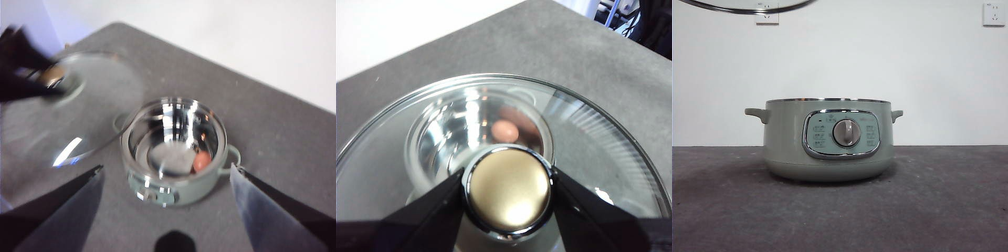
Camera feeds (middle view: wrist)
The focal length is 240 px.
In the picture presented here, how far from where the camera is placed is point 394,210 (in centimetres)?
42.7

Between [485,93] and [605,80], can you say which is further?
[605,80]

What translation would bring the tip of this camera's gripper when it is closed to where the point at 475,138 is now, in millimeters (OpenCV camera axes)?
(-59, -5, 299)

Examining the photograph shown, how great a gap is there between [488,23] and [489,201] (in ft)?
2.771

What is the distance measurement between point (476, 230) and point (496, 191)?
0.093 feet

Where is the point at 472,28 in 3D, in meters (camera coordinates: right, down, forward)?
(-0.121, -0.333, 0.814)

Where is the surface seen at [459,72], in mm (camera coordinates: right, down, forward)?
(-137, -152, 675)

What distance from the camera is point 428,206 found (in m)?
0.088

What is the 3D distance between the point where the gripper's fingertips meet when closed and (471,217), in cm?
3.7

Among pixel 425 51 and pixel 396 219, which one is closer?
pixel 396 219

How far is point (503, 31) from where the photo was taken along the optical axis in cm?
81.9

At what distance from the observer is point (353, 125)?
0.544 metres

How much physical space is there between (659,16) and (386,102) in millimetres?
1396

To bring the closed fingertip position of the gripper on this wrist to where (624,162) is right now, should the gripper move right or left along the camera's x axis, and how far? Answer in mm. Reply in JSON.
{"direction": "right", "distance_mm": 97}

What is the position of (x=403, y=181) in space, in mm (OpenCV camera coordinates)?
(-200, 106, 462)

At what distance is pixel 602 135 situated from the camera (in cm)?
21.3

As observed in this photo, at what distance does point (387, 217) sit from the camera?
0.080 m

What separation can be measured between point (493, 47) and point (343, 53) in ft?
1.327

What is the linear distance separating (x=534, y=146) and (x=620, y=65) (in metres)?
0.507

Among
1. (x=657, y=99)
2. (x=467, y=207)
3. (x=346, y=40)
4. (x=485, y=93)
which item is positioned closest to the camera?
(x=467, y=207)

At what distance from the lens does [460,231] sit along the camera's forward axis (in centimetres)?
12.1

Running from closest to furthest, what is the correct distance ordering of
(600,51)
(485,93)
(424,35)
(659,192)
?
(659,192), (485,93), (424,35), (600,51)

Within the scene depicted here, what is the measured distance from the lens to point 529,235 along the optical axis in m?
0.099

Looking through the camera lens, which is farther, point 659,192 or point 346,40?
point 346,40

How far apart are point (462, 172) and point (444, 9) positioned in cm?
73.0

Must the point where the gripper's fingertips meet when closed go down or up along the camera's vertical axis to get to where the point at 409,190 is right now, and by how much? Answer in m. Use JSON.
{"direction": "down", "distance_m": 0.093}

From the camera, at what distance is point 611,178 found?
507 millimetres
